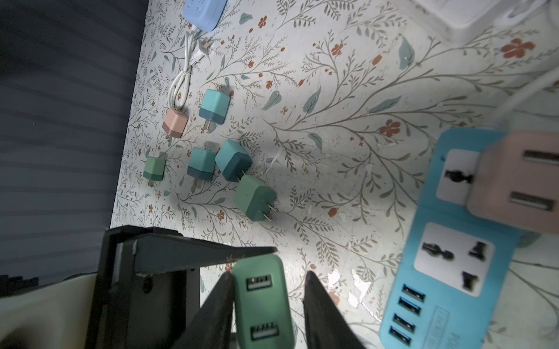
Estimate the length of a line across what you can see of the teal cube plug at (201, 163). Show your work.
Actual size: about 4.5 cm
Opposite edges: (198, 178), (205, 149)
Size in the image = sqrt((205 - 198)^2 + (178 - 149)^2) = 30 px
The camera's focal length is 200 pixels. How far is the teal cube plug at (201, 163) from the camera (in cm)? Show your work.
Depth = focal length * actual size / size in the image = 200 * 4.5 / 30 = 30.0 cm
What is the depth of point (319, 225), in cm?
21.4
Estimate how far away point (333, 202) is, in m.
0.208
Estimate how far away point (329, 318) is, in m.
0.066
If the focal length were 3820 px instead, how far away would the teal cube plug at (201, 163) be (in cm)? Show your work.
Depth = focal length * actual size / size in the image = 3820 * 4.5 / 30 = 573.0 cm
